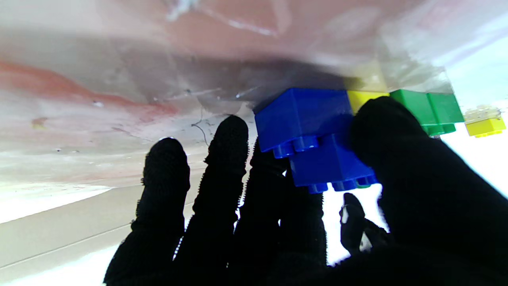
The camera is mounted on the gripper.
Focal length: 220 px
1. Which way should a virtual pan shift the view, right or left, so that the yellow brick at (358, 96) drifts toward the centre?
Right.
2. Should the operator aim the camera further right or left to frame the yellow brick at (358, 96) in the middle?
Right.
